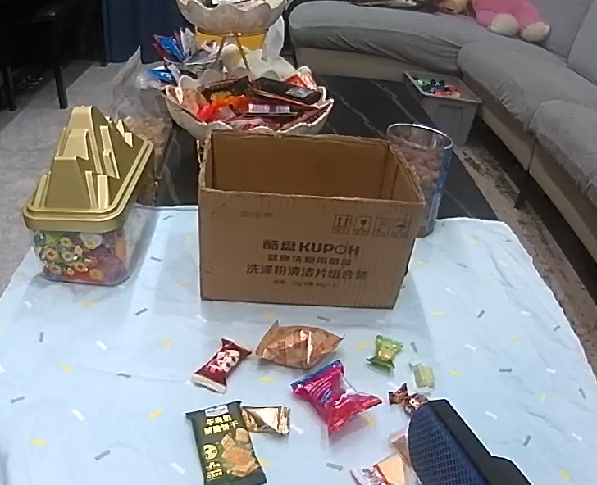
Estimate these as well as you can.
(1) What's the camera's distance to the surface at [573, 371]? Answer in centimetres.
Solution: around 53.0 centimetres
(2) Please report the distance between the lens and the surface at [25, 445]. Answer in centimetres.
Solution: around 38.4 centimetres
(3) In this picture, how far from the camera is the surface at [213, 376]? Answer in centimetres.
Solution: around 47.3 centimetres
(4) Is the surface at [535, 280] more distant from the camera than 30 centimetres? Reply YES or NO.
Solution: YES
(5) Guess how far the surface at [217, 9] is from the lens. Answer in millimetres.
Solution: around 745 millimetres
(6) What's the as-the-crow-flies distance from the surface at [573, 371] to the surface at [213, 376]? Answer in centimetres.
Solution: around 42.2 centimetres
